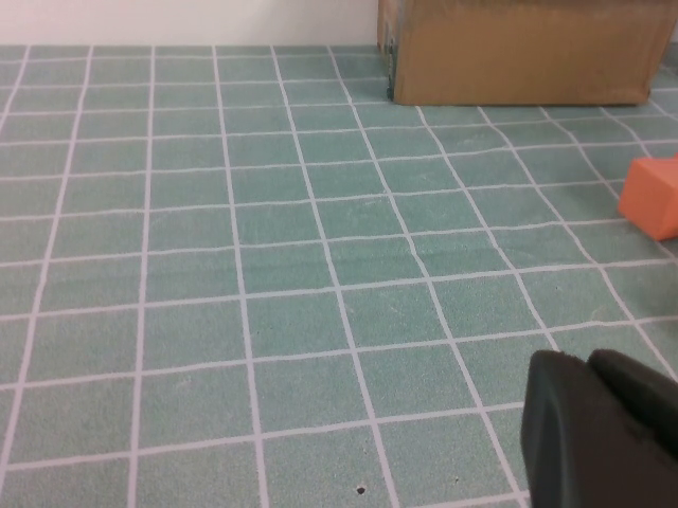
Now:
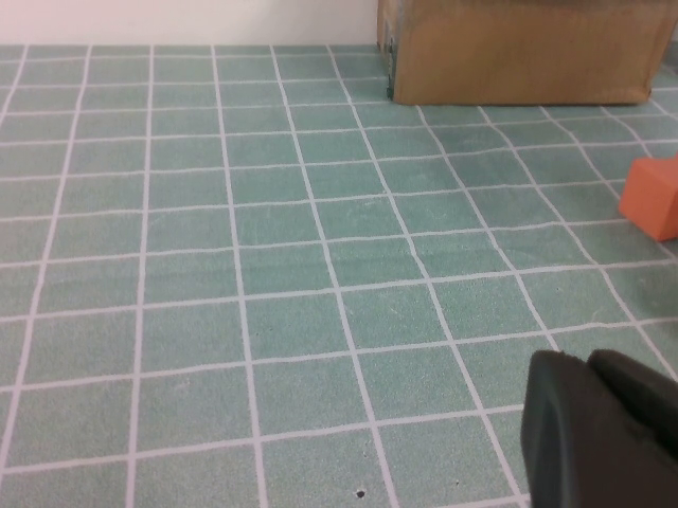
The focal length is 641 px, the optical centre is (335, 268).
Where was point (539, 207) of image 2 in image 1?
[539, 207]
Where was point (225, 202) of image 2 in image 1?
[226, 202]
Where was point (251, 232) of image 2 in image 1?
[252, 231]
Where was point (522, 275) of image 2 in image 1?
[522, 274]
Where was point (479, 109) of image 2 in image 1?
[478, 109]
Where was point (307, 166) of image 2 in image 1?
[308, 166]
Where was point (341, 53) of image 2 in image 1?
[342, 54]
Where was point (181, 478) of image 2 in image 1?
[183, 475]
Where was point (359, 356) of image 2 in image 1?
[359, 354]
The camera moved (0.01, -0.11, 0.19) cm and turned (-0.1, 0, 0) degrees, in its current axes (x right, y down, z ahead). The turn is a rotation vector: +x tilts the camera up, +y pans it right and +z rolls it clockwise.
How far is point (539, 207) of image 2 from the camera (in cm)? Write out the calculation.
In image 1: (539, 207)
Lens distortion: small
Without the rotation = (539, 207) rotated by (0.1, 0, 0) degrees = (539, 206)
Shift in y = 206 - 207 = -1 px, too small to triangulate
Depth by eye ≈ 39.4 cm
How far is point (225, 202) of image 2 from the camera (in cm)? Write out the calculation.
In image 1: (226, 202)
Lens distortion: small
Without the rotation = (226, 202) rotated by (0.1, 0, 0) degrees = (226, 201)
Shift in x = 226 - 225 = 1 px, too small to triangulate
Depth by eye ≈ 38.0 cm
